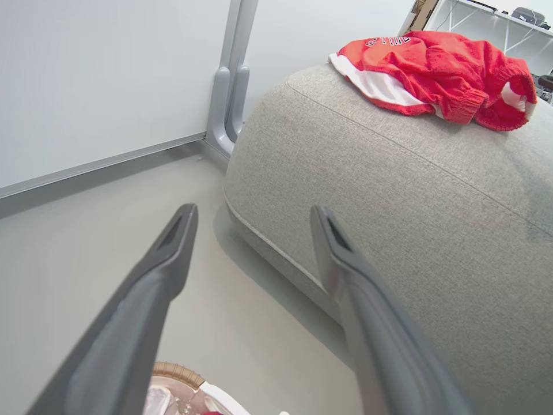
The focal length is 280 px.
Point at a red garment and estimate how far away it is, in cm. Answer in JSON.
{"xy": [423, 72], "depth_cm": 31.2}
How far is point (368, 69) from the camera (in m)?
0.330
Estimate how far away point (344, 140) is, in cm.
32.1
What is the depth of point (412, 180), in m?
0.289
